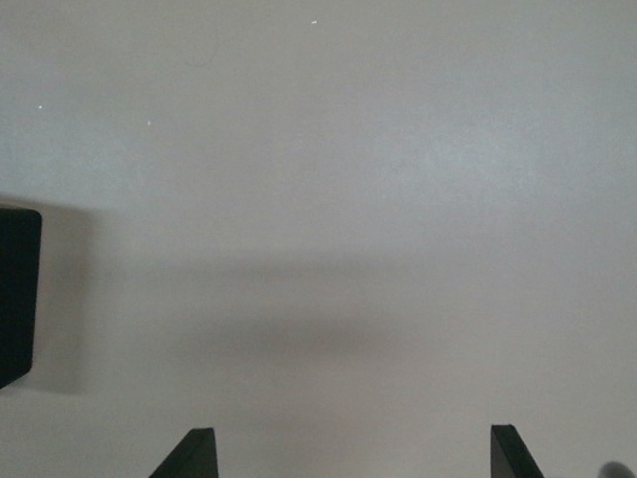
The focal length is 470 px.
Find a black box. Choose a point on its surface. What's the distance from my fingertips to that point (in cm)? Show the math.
Where the fingertips would meet: at (354, 434), depth ≈ 16.4 cm
Black box: at (18, 225), depth ≈ 56.4 cm
Forward = object depth − fingertip depth = 56.4 − 16.4 = 40.0 cm
Right of the fingertips ≈ -43.7 cm
Down from the fingertips ≈ -10.7 cm
Distance = √(forward² + right² + down²) = √(40.0² + (-43.7)² + (-10.7)²) = 60.2 cm
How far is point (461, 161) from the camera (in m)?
0.581
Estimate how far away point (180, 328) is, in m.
0.615
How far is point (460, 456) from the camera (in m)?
0.628
